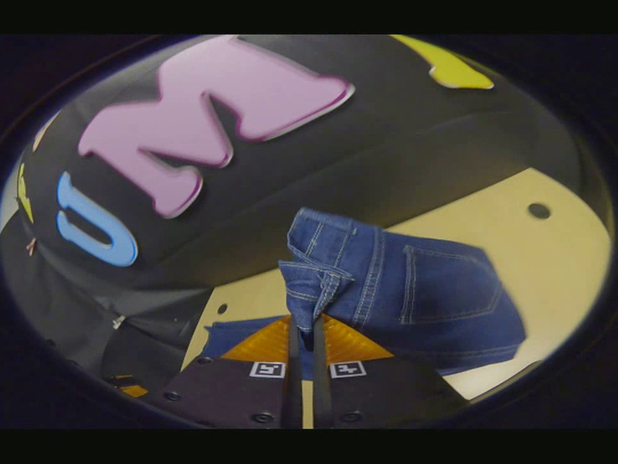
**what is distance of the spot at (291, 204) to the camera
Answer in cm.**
about 36.9cm

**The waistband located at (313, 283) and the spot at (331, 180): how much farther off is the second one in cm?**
about 18.2cm

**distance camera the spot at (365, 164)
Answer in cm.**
about 30.8cm

